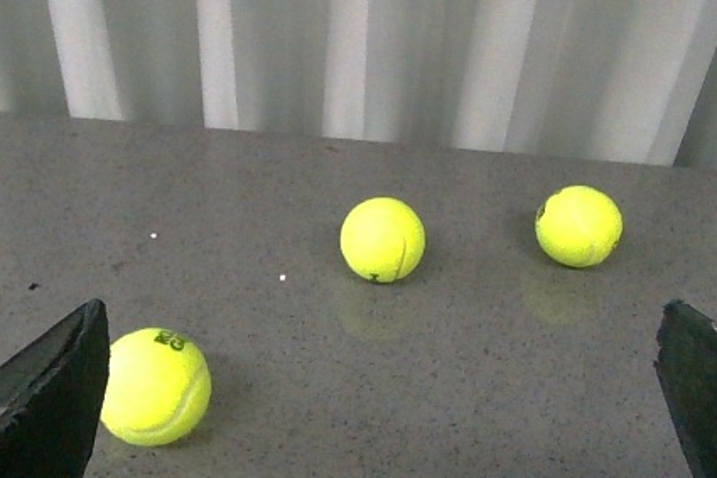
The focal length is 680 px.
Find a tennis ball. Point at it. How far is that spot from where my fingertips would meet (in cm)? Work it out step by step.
Where the fingertips would meet: at (375, 331), depth ≈ 10.2 cm
Tennis ball: at (157, 391), depth ≈ 37.6 cm
Ahead = object depth - fingertip depth = 37.6 - 10.2 = 27.4 cm
Right of the fingertips ≈ -9.8 cm
Down from the fingertips ≈ 9.1 cm
Straight-line distance = √(ahead² + right² + down²) = √(27.4² + (-9.8)² + 9.1²) = 30.5 cm
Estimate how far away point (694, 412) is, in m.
0.091
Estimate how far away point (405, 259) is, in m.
0.517
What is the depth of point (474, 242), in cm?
60.1
